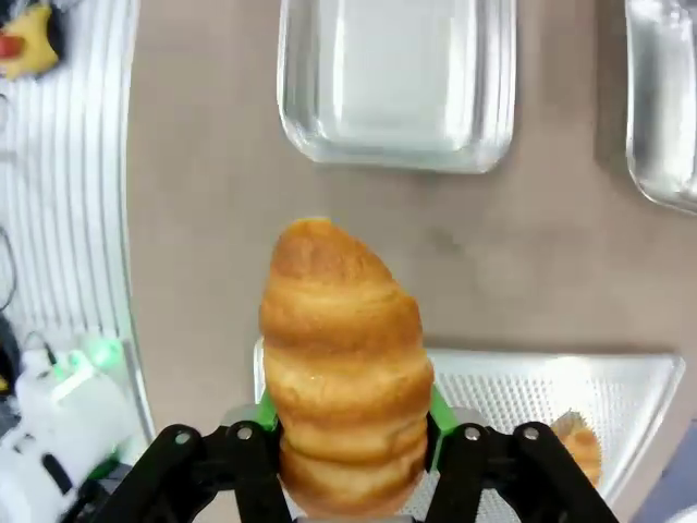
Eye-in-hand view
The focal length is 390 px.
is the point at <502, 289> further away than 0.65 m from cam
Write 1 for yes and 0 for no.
0
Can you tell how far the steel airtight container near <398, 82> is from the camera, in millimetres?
237
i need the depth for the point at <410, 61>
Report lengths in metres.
0.233
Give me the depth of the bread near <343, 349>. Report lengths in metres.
0.098
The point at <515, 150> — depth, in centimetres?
24.9
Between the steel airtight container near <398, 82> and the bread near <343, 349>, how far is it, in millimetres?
202
